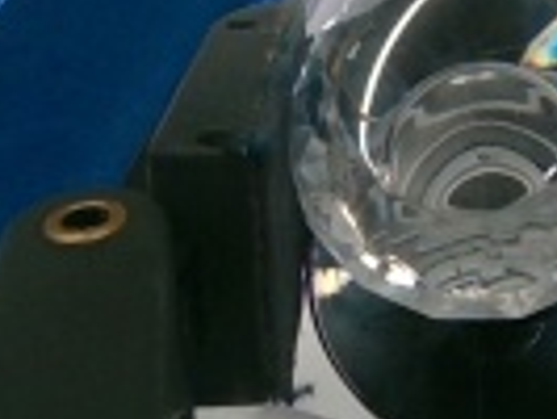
Of point (161, 18) and point (446, 274), which has the smaller depth? Format: JSON
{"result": "point (446, 274)"}

Of point (69, 178) and point (358, 90), which has the smaller depth? Format: JSON
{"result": "point (358, 90)"}

what depth is point (69, 232) at
(in centimeters) Format: JSON
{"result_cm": 7.3}

Point (27, 341) is how far from the camera, in centimeters? Format: JSON
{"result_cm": 6.3}

Range to point (215, 270), in centimeters? Format: JSON
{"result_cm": 7.8}

